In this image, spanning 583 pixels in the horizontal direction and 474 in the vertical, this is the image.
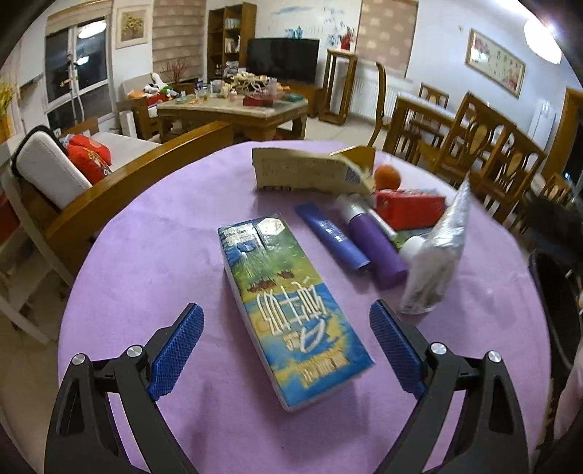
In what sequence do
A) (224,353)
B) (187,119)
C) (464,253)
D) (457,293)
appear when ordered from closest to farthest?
(224,353) → (457,293) → (464,253) → (187,119)

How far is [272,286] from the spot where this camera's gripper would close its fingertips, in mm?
15

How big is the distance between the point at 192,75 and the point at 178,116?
2.207 meters

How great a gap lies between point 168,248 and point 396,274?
184 millimetres

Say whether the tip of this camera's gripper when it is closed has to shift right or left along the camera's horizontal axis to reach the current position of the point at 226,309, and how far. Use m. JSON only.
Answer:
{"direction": "left", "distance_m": 0.040}

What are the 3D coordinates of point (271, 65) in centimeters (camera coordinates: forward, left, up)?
(261.8, 23.2, 270.9)

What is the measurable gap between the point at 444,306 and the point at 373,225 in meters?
0.097

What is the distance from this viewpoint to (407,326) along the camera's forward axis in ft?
0.267

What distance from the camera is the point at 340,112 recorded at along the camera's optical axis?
2.701m

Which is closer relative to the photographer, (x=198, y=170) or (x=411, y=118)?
(x=198, y=170)

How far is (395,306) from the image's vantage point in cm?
15.4

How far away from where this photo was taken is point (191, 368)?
113 millimetres

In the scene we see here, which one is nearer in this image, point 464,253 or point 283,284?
point 283,284

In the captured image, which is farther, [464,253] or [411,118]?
[411,118]

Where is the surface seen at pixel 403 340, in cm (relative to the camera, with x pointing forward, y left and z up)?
(7.5, -4.6, -3.8)

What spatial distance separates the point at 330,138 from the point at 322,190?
240.3cm

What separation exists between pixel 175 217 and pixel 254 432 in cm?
18.8

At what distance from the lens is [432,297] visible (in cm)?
13.0

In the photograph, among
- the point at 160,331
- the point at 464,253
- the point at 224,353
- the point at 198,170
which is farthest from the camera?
the point at 198,170

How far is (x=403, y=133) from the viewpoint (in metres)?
1.678

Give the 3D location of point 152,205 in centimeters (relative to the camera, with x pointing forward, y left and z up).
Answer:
(20.0, 13.9, 4.0)

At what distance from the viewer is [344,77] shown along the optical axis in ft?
8.073

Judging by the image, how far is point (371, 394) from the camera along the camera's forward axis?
0.351 ft

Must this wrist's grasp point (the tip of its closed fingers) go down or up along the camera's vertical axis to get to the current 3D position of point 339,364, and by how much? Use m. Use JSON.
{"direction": "down", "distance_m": 0.025}

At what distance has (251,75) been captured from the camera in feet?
5.817

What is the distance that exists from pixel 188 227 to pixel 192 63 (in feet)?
13.901

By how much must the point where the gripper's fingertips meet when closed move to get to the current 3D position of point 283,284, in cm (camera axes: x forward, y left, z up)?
(-0.4, 0.2, 1.2)
